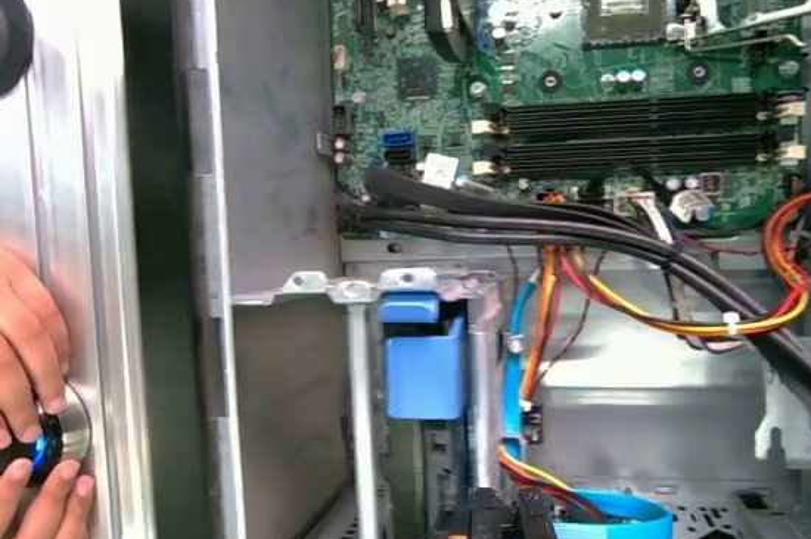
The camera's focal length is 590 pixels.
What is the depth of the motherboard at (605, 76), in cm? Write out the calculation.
Real size: about 24.4 cm
Opposite edges: (333, 76), (802, 76)
Size in the image = 802 - 333 = 469 px
Depth = focal length * real size / size in the image = 590 * 24.4 / 469 = 30.7 cm
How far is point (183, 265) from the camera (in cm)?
17.5
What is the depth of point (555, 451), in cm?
33.6
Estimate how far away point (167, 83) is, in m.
0.172
